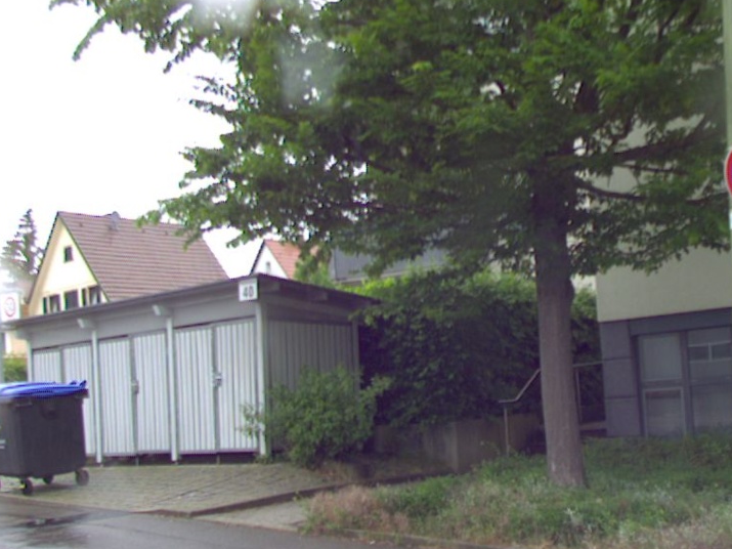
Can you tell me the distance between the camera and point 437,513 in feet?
27.9

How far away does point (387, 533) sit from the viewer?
8.20 m

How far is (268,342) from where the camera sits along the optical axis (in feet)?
41.9

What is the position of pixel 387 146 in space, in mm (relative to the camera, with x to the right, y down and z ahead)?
(189, -1040, 8761)

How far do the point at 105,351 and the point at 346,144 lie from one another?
709 cm

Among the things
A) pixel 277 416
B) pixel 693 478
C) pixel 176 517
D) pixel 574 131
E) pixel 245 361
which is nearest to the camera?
pixel 574 131

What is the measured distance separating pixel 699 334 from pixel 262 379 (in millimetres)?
5599

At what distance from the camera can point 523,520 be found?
25.2 ft

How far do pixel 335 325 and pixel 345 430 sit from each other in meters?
2.23

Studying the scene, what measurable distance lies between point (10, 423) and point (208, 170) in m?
4.40

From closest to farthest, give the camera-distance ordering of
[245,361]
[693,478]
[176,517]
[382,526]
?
1. [382,526]
2. [693,478]
3. [176,517]
4. [245,361]

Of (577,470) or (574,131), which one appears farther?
(577,470)

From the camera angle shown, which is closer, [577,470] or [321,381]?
[577,470]

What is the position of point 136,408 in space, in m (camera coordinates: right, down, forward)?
(-3.18, 1.82, 14.22)

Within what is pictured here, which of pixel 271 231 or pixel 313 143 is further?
pixel 271 231

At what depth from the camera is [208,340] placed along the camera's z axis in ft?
43.8

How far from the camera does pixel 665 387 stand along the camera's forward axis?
12923mm

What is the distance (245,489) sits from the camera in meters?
11.3

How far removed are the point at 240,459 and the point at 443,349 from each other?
12.0ft

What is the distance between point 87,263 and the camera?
177 ft

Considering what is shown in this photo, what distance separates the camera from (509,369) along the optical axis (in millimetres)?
14463

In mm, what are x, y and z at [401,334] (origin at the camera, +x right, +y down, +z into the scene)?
(491, 794, 13800)

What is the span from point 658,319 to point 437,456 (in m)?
3.35
